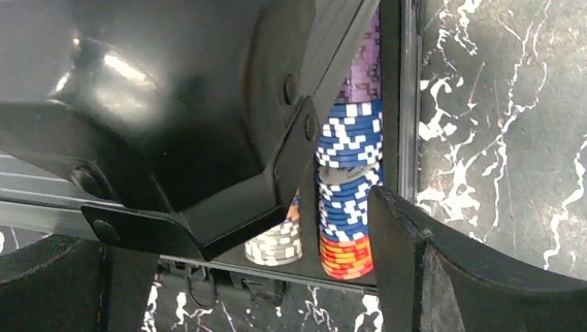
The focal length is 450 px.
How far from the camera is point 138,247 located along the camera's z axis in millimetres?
96

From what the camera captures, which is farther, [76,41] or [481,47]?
[481,47]

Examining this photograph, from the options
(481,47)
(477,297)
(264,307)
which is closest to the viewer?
(477,297)

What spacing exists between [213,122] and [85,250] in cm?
4.2

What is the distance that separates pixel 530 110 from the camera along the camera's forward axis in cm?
26.9

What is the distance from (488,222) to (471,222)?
0.033ft

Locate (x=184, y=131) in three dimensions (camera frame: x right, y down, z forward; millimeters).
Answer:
(-18, -6, 73)

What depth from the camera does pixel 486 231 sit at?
0.981 ft

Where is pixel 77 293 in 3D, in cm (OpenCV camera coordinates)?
(-4.2, 2.5, 8.8)

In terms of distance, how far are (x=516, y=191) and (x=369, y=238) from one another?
0.184 meters

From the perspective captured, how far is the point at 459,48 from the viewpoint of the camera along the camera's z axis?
0.275 metres

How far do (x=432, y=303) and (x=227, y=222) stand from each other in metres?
0.042

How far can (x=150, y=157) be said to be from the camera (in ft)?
0.239

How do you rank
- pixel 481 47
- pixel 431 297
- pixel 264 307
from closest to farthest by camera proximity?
1. pixel 431 297
2. pixel 481 47
3. pixel 264 307

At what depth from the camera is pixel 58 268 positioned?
8.1 centimetres

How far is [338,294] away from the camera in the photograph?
355mm

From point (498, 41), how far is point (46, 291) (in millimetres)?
269

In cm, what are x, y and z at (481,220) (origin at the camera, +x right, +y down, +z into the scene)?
(12.4, 3.5, 29.8)

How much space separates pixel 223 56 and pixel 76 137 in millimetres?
28

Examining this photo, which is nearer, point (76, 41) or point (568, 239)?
point (76, 41)

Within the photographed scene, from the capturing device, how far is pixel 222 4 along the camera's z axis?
2.98 inches

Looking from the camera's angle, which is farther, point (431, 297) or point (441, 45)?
point (441, 45)

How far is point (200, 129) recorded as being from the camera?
74mm
